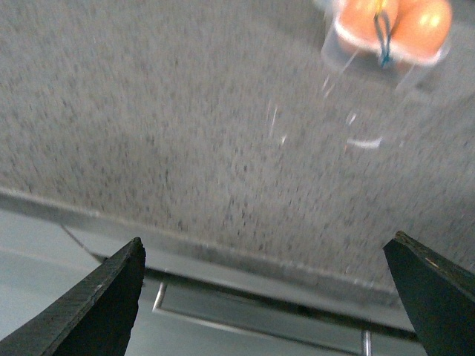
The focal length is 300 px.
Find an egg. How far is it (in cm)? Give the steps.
Position in the image: (421, 31)
Edge pixels: (405, 14), (445, 38)
Size in the image = √((445 - 405)² + (38 - 14)²) = 47 px
True size ≈ 3.6 cm
Depth = focal length · true size / size in the image = 300 · 3.6 / 47 = 23.0 cm
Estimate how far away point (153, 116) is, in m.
0.202
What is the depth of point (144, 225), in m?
0.164
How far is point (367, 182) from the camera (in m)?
0.207
